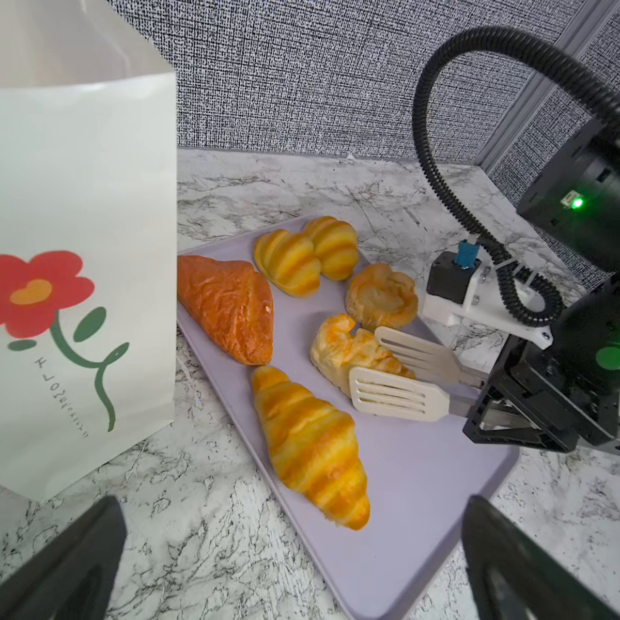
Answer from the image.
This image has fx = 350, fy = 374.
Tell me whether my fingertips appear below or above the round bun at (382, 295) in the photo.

The fingertips appear below the round bun at (382, 295) in the photo.

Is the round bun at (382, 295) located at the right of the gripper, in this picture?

Yes

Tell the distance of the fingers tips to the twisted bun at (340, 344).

About 263 millimeters straight-line.

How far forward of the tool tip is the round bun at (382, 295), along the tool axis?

Still 297 millimeters.

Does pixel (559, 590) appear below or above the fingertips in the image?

In the image, pixel (559, 590) is below the fingertips.

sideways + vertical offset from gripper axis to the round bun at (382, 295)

It's 109 millimeters right and 67 millimeters down.

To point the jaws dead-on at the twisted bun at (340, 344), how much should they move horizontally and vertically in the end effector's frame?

Shift 56 millimeters right and 92 millimeters down.

